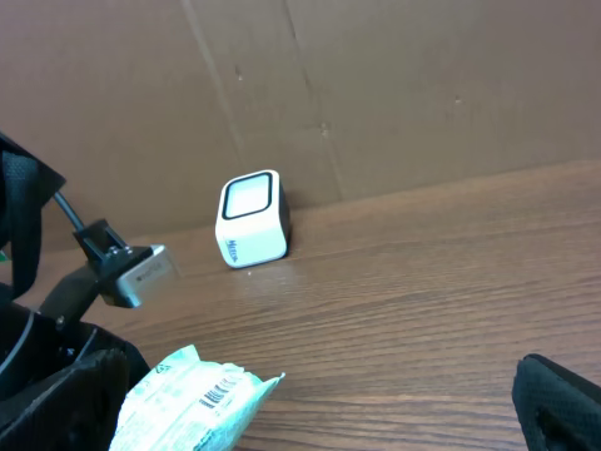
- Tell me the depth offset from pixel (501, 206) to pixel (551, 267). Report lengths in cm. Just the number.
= -12.4
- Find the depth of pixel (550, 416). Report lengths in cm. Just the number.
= 7.8
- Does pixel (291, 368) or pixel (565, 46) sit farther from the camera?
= pixel (565, 46)
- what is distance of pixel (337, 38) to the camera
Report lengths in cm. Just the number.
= 53.7
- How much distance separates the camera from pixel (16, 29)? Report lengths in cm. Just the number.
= 66.0
